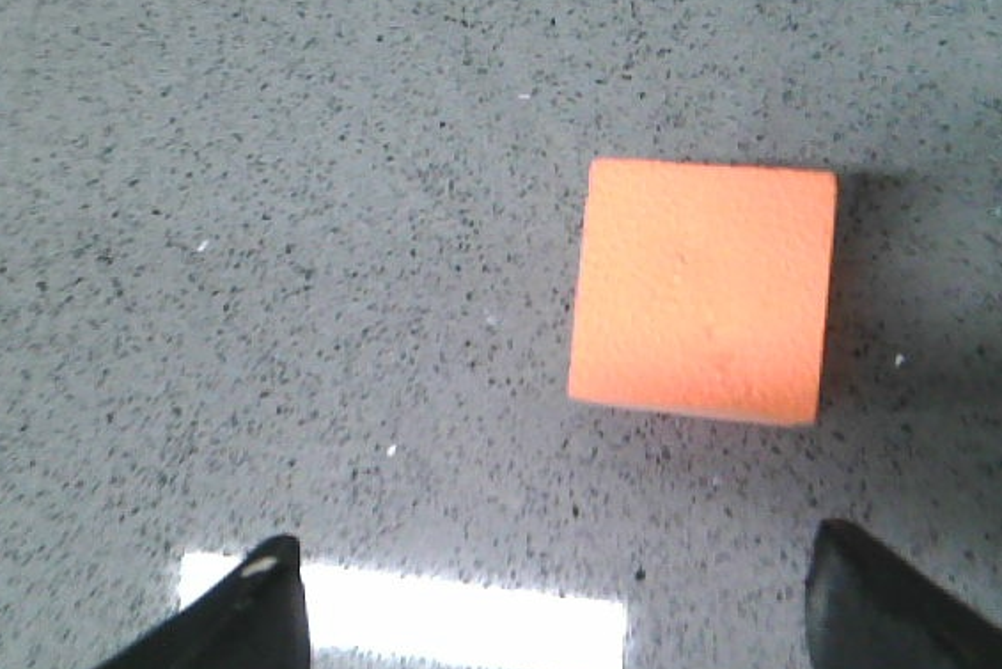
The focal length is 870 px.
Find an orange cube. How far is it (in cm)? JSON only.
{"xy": [704, 259], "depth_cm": 21.1}
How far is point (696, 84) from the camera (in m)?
0.279
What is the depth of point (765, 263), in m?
0.209
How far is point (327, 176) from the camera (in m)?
0.296
